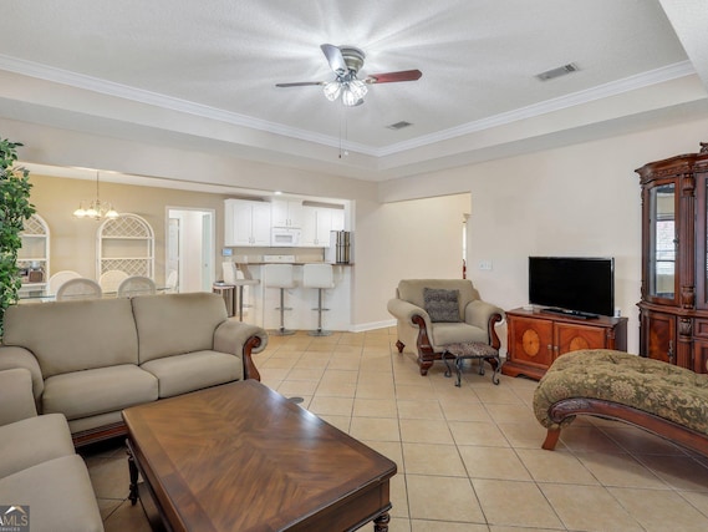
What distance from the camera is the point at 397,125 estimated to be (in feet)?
13.9

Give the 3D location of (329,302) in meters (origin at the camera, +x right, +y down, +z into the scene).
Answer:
(-0.42, 0.60, 6.20)

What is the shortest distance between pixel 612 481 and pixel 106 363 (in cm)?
350

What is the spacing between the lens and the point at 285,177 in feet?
17.0

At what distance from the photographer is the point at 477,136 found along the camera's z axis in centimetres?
421

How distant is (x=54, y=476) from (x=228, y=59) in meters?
2.76

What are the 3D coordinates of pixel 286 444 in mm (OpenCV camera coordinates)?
(-312, 824, 1717)

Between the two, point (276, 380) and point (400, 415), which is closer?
point (400, 415)

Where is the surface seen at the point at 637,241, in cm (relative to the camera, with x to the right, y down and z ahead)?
(271, -24, 360)

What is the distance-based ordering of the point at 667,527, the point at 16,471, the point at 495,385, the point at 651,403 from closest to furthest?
1. the point at 16,471
2. the point at 667,527
3. the point at 651,403
4. the point at 495,385

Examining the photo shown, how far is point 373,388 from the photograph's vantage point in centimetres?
368

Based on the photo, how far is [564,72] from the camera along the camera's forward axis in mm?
3048

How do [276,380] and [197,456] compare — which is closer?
[197,456]

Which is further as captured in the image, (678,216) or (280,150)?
(280,150)

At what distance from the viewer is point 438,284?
15.8ft

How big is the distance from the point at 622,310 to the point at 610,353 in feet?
3.66

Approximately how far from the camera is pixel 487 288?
4832mm

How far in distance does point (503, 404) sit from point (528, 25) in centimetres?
293

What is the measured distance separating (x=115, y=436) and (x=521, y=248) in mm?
4338

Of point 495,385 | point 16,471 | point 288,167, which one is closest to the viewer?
point 16,471

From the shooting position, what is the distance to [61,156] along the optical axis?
11.5 ft

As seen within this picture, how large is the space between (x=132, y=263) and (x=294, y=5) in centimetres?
628

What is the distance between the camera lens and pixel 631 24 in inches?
94.5
